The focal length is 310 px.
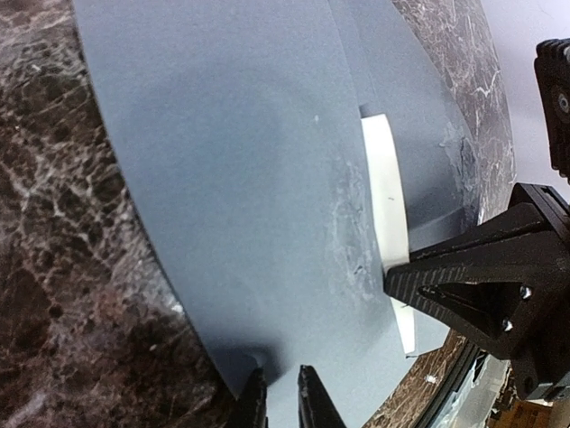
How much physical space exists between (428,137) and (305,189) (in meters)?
0.079

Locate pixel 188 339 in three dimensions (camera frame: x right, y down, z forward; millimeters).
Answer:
(-27, 35, 80)

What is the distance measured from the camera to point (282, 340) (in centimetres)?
10.0

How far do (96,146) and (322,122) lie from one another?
74 mm

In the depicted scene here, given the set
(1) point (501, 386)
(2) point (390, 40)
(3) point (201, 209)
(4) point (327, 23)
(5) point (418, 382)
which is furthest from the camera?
(1) point (501, 386)

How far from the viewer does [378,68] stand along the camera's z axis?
128mm

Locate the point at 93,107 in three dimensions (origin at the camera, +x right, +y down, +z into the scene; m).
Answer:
(-0.045, -0.026, 0.061)

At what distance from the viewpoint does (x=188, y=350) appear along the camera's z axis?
0.262 ft

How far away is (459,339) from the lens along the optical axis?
24.3 cm

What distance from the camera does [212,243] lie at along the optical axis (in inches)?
3.25

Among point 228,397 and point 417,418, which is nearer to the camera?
point 228,397

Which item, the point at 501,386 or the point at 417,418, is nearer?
the point at 417,418

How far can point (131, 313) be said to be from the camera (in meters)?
0.069

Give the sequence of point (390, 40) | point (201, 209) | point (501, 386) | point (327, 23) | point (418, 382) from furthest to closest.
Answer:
point (501, 386), point (418, 382), point (390, 40), point (327, 23), point (201, 209)

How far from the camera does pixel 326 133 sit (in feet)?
0.354

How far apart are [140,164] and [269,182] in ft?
0.127

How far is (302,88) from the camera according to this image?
100 mm

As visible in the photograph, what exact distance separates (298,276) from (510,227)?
0.096 m

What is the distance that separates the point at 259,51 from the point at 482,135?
0.261 m

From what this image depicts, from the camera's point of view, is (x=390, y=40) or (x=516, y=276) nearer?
(x=516, y=276)

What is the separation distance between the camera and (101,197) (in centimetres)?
6.4

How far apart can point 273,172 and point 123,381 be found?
0.075 meters

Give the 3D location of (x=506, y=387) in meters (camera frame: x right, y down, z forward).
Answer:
(2.646, 2.046, 2.617)
